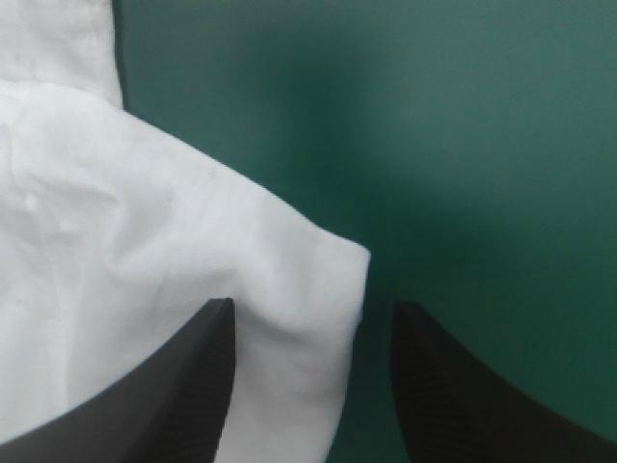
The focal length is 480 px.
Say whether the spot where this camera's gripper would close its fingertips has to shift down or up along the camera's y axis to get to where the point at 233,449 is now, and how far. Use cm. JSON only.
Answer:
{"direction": "down", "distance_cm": 3.7}

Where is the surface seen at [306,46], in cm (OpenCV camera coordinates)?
(0.0, -4.0, 11.6)

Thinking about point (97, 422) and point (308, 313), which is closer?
point (97, 422)

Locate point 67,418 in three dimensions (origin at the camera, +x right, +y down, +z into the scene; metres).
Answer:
(-0.035, 0.030, 0.070)

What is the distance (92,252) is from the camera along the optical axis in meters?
0.128

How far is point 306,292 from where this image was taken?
0.397 feet

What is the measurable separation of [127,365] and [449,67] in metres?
0.118

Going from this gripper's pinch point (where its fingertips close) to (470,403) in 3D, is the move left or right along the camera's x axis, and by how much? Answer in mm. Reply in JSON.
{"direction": "right", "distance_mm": 24}

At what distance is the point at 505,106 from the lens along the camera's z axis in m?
0.119

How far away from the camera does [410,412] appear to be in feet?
0.339

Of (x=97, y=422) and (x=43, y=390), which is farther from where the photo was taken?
(x=43, y=390)

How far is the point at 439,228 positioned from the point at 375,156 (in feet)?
0.086

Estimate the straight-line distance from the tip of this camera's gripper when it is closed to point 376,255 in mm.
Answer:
27

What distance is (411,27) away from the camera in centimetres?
11.5

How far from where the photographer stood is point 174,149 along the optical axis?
0.122m

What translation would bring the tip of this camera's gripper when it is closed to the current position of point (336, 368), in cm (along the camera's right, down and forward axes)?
(0.7, 1.1, 0.6)

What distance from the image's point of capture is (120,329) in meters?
0.136

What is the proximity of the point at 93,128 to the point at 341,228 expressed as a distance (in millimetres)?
68

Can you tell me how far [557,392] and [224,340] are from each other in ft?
0.331

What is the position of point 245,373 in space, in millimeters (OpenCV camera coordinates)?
(-17, 45, 131)

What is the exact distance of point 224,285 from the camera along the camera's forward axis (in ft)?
0.403

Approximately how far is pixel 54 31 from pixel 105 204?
43 millimetres

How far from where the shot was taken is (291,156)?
4.86 inches

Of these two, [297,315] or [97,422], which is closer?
[97,422]
